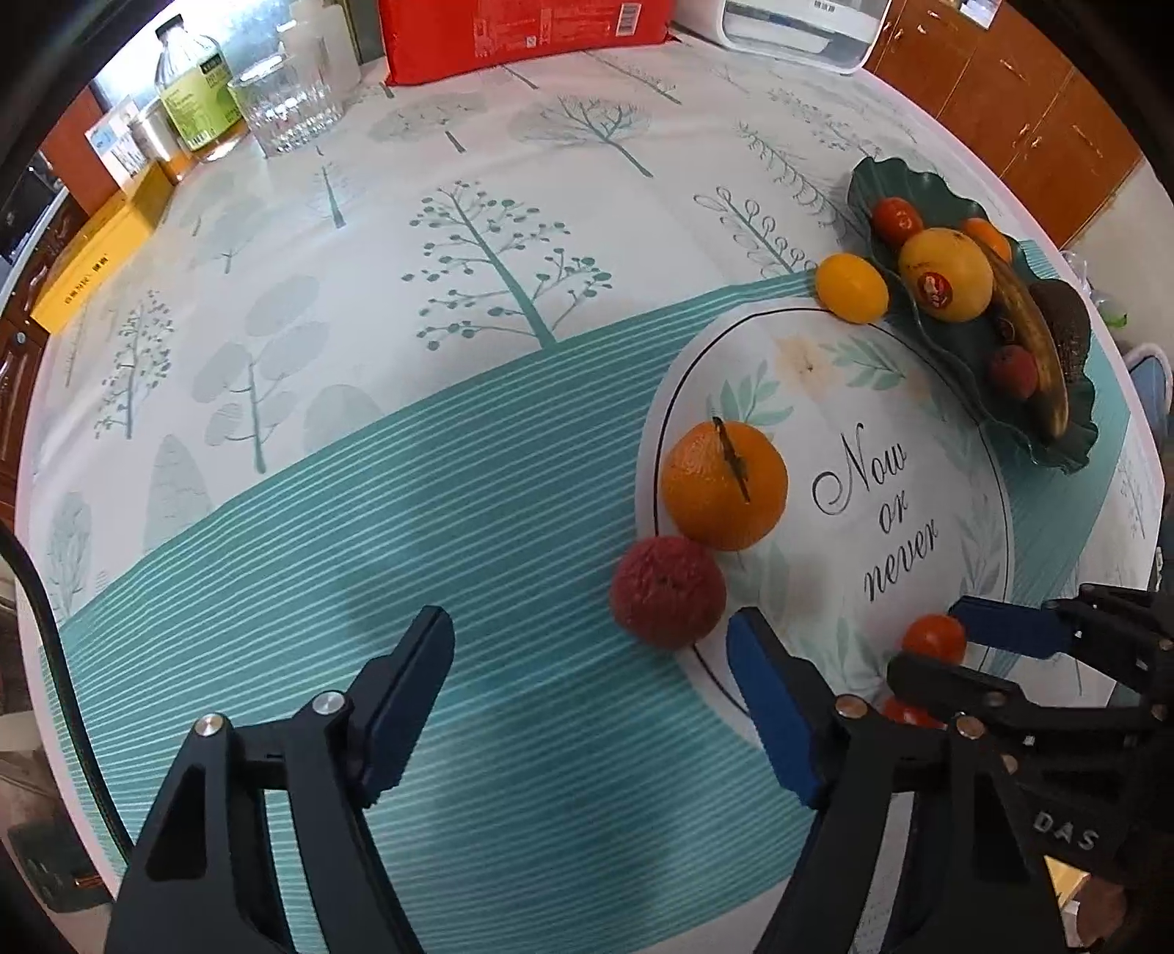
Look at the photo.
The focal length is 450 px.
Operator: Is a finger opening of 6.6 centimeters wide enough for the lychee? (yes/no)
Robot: Yes.
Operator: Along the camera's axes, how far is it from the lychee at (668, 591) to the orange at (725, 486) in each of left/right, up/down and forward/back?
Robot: Right by 1.7 centimeters; up by 2.8 centimeters; forward by 0.4 centimeters.
